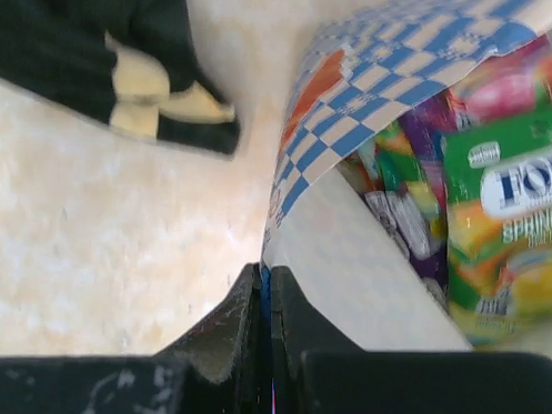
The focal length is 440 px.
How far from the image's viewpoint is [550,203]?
315mm

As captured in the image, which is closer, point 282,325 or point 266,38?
point 282,325

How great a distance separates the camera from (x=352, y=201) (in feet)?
1.221

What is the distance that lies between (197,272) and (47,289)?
0.124 m

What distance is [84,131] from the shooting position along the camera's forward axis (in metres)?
0.356

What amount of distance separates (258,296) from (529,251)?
29.1 cm

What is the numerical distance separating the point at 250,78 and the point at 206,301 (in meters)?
0.197

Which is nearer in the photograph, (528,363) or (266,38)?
(528,363)

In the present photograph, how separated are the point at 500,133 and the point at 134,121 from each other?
0.918 ft

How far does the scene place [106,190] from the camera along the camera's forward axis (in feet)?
1.189

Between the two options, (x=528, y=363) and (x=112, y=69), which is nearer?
(x=528, y=363)

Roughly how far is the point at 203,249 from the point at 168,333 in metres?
0.080

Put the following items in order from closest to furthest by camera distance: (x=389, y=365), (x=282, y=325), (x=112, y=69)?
(x=389, y=365)
(x=282, y=325)
(x=112, y=69)

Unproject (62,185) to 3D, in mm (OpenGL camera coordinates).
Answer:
(-175, 17, -357)

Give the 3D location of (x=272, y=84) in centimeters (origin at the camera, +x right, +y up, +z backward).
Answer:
(-0.3, 10.5, -37.5)

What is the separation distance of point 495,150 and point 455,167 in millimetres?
31

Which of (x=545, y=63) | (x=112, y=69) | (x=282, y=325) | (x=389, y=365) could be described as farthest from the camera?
(x=545, y=63)

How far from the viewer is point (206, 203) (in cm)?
37.5

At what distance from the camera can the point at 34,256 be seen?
0.359 metres

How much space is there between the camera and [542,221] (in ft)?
1.043

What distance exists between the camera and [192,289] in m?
0.379

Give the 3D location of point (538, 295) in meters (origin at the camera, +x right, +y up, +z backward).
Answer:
(0.206, -0.070, -0.337)

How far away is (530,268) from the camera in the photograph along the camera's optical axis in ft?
1.079
